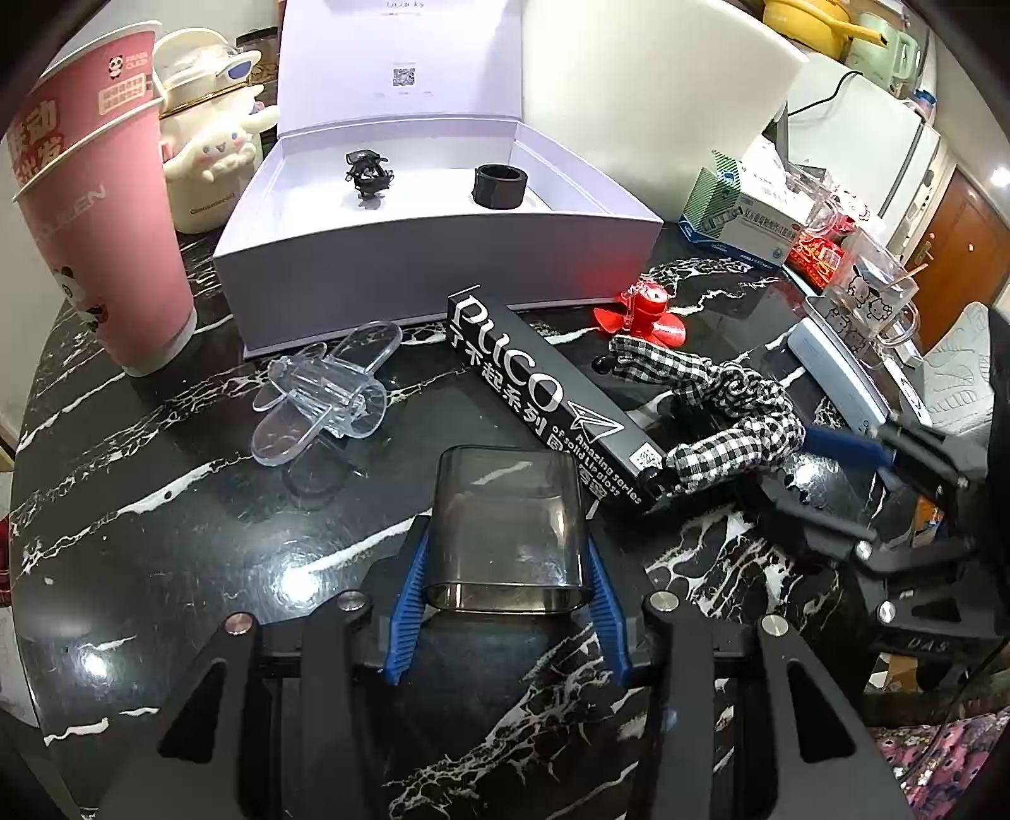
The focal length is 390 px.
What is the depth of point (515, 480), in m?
0.11
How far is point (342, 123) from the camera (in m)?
0.23
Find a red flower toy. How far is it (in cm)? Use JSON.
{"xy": [647, 320], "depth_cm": 18.8}
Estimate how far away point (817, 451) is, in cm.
14.9
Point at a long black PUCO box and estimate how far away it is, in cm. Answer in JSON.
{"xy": [569, 414], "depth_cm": 13.4}
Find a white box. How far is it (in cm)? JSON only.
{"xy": [310, 260], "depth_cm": 13.4}
